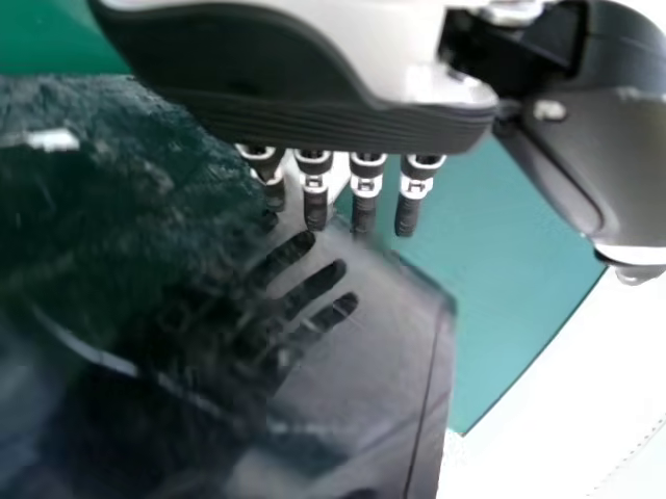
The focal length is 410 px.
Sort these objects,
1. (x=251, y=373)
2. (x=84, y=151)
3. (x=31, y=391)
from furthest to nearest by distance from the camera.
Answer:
(x=84, y=151)
(x=251, y=373)
(x=31, y=391)

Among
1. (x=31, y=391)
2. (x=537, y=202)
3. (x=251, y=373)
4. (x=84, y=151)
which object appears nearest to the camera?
(x=31, y=391)

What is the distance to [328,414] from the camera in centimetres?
12.1

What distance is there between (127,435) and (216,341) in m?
0.045

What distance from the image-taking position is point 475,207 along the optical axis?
635mm

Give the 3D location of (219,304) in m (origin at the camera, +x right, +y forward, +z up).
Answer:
(-0.042, 0.136, -0.022)

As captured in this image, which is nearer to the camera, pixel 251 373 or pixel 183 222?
pixel 251 373

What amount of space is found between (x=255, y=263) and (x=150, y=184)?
0.060 m

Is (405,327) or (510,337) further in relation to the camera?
(510,337)

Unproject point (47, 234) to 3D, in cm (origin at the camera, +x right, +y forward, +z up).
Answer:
(-9.7, 11.2, 0.1)

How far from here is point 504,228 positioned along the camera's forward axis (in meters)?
0.625

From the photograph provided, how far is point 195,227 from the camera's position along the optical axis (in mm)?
163

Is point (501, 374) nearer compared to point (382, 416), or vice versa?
point (382, 416)

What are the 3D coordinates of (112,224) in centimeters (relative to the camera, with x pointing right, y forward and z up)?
(-8.4, 13.6, 0.5)

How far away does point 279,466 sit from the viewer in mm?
97

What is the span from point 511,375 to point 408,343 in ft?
1.981

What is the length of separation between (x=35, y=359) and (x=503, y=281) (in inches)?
25.96

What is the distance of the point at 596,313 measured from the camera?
24.08 inches

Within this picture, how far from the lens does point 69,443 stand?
7.1 centimetres

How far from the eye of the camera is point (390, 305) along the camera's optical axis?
0.650 ft

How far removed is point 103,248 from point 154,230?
25 mm

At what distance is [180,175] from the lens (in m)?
0.189

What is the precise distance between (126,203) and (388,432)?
0.131 meters
